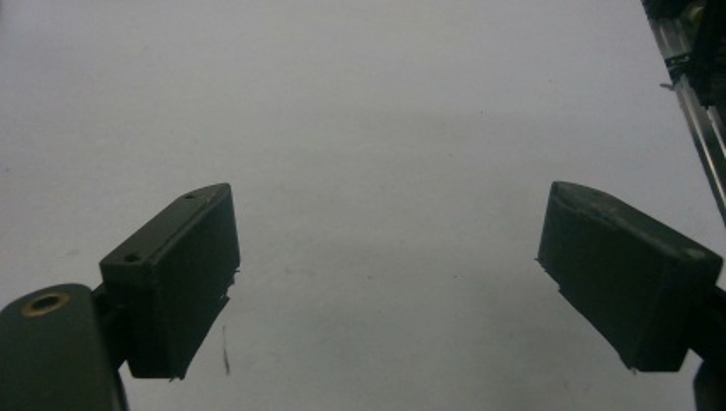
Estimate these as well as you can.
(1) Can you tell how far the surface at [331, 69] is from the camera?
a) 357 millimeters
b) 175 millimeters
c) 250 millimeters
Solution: b) 175 millimeters
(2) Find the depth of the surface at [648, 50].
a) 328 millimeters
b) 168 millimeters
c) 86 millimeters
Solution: b) 168 millimeters
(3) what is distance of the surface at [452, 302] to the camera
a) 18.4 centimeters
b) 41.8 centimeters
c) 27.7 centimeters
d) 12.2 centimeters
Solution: d) 12.2 centimeters
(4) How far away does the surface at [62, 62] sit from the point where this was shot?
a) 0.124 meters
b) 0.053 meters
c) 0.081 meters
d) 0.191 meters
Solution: d) 0.191 meters
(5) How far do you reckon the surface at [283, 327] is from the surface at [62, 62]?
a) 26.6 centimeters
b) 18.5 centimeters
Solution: b) 18.5 centimeters
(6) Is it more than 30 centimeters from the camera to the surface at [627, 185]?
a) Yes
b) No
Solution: b) No
